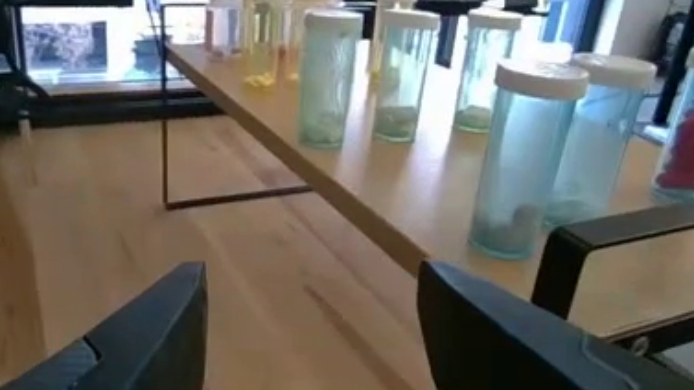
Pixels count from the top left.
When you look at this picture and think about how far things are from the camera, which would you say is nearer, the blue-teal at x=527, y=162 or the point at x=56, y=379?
The point at x=56, y=379.
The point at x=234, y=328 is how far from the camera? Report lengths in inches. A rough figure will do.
15 in.
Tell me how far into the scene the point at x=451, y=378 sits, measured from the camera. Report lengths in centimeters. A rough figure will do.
10 cm.
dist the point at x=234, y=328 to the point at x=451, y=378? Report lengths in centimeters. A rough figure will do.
31 cm.
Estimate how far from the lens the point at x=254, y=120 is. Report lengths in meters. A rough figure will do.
0.32 m.
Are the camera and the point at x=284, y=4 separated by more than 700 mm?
No.
